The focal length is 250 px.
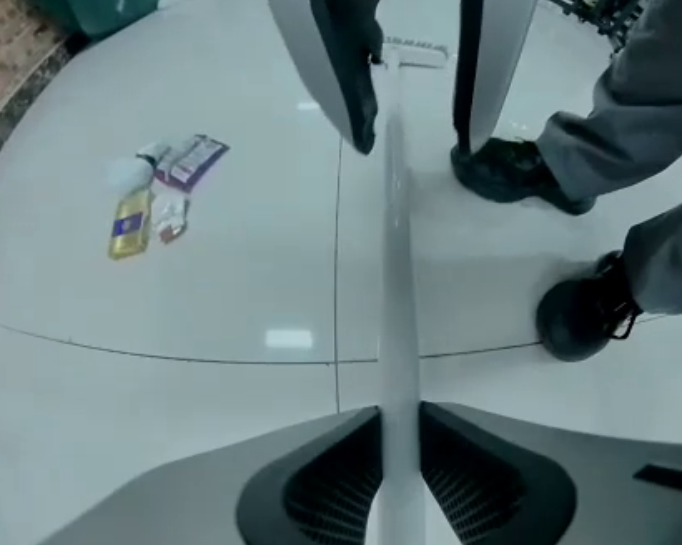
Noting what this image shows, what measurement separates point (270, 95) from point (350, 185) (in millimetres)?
267

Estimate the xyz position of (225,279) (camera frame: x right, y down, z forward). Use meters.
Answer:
(-0.140, 0.009, 0.302)

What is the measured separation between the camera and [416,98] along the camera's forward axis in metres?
0.396

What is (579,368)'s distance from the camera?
0.229 meters

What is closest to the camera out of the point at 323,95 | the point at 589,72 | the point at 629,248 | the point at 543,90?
the point at 323,95

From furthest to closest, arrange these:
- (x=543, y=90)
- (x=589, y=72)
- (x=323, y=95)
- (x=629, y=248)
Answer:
(x=589, y=72) → (x=543, y=90) → (x=629, y=248) → (x=323, y=95)

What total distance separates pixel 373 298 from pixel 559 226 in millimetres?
317

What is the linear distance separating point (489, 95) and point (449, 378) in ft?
0.870

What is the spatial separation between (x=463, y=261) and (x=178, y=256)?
36.7 cm

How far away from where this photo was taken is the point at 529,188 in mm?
282

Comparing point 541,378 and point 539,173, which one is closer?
point 541,378

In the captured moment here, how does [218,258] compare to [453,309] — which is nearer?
[453,309]

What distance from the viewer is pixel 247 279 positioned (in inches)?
11.81

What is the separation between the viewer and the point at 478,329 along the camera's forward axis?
0.261m

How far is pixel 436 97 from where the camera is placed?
0.398 metres

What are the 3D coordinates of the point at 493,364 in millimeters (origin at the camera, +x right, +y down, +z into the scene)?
(174, 111, 247)

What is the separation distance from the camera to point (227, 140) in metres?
0.377

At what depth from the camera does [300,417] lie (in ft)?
0.815

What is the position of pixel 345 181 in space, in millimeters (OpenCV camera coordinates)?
(3, -123, 333)

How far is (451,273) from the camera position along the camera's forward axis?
28.4 cm

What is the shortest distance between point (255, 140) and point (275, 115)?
0.209ft

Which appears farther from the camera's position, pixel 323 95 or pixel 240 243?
pixel 240 243

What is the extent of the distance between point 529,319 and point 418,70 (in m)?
0.537
